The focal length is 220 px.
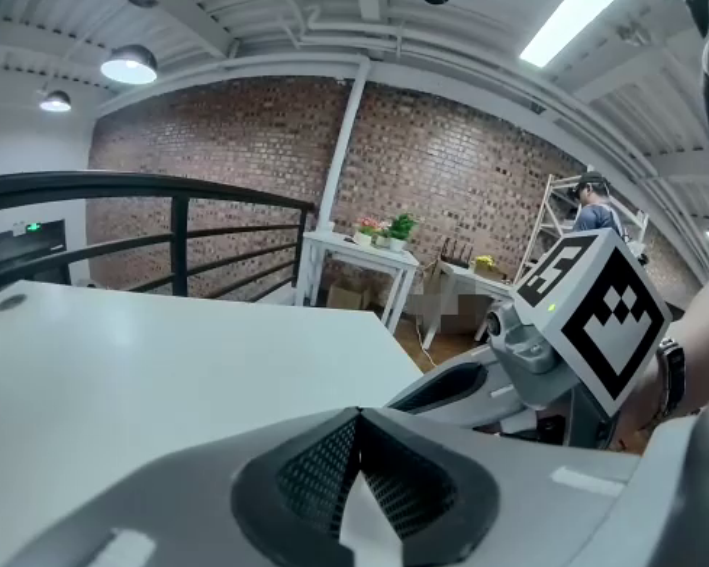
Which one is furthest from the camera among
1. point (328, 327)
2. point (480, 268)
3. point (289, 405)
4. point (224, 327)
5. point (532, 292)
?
point (480, 268)

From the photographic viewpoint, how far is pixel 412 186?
6.920 ft

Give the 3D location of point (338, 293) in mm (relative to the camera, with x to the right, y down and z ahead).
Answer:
(-147, 92, 2010)

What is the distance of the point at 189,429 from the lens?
0.456 feet

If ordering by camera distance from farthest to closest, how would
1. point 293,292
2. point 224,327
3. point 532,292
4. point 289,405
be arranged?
point 293,292 > point 224,327 > point 289,405 > point 532,292

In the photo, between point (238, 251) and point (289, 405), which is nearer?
point (289, 405)

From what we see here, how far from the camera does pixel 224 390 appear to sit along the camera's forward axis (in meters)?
0.192

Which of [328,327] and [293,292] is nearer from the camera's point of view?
[328,327]

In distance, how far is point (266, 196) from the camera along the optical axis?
1.377m

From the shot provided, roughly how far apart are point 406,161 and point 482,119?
95.0 cm

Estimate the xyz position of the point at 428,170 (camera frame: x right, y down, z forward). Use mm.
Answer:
(730, -1149, 2044)

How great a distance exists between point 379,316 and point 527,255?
1.775 m

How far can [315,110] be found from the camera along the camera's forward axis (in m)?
2.043

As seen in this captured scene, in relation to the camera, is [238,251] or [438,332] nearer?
[438,332]

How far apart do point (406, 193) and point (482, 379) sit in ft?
7.487

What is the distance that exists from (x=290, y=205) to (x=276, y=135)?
1097 millimetres

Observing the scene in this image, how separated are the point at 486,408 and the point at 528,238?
2738mm

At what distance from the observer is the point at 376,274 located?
2.353m

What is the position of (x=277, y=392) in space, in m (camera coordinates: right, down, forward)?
(-0.083, 0.115, 0.211)

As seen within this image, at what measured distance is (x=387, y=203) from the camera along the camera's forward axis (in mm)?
2188

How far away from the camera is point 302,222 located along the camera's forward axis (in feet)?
7.023

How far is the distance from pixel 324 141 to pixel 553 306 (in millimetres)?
2566

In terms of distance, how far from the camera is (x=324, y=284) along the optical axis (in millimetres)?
2451
